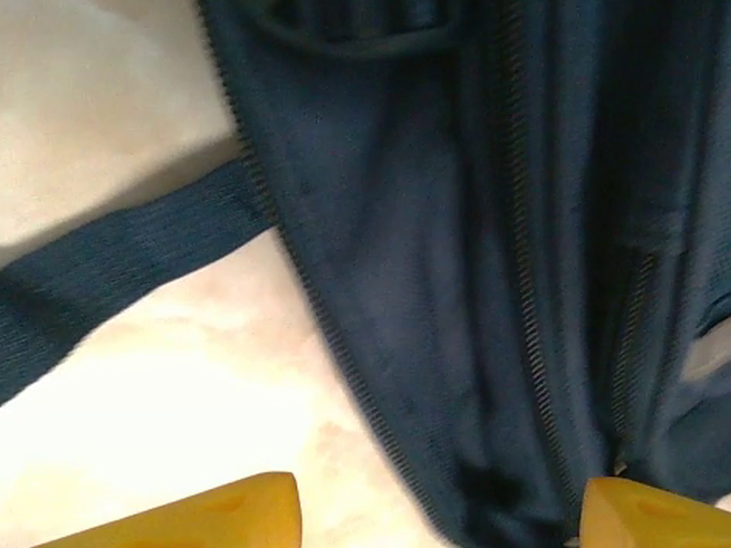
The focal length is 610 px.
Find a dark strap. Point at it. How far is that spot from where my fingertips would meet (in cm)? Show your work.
Where the fingertips would meet: at (441, 506), depth ≈ 9.4 cm
Dark strap: at (14, 325), depth ≈ 13.7 cm
Forward = object depth − fingertip depth = 13.7 − 9.4 = 4.3 cm
Right of the fingertips ≈ -9.7 cm
Down from the fingertips ≈ -2.5 cm
Distance = √(forward² + right² + down²) = √(4.3² + (-9.7)² + (-2.5)²) = 10.9 cm
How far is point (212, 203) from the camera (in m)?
0.156
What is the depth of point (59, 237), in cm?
14.0
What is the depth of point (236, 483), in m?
0.087
